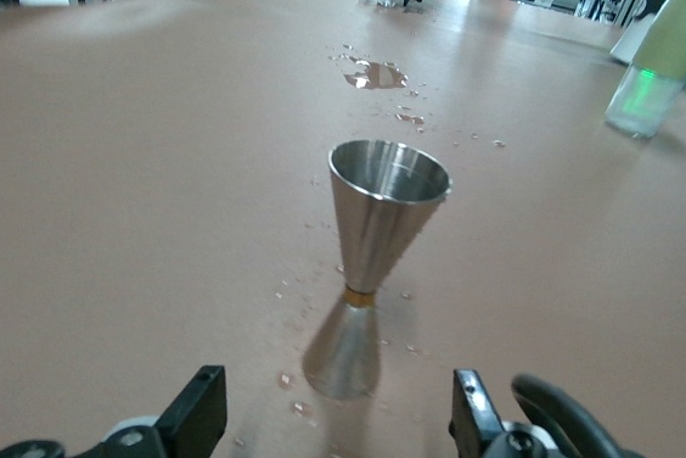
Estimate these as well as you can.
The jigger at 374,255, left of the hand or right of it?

Right, as far as I can tell.

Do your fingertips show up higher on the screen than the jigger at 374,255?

No.

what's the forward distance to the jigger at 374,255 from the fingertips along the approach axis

0.9 inches or so.

